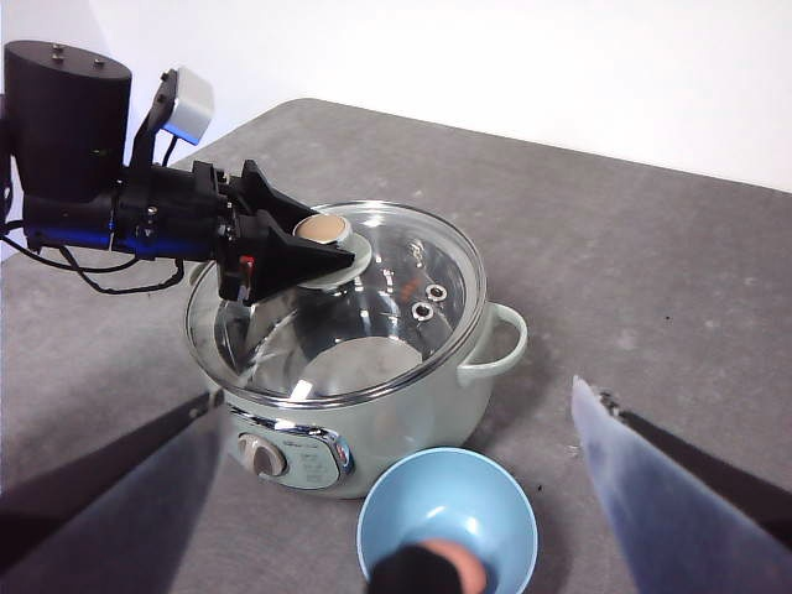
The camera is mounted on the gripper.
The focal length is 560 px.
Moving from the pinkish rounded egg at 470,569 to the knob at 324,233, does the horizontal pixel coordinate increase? no
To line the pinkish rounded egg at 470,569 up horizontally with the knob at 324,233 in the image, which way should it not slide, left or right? right
